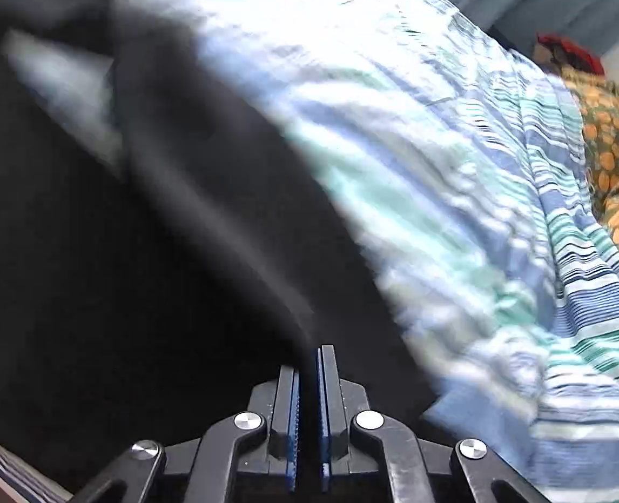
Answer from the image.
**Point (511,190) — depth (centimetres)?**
I'd say 49.9 centimetres.

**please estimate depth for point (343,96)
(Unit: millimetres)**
About 412 millimetres.

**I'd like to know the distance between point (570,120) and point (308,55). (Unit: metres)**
Somewhere around 0.770 metres.

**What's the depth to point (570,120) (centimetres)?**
Maybe 66.6 centimetres.

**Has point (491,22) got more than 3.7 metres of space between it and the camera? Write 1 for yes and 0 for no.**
0

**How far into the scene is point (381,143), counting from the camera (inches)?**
Looks like 15.5 inches.

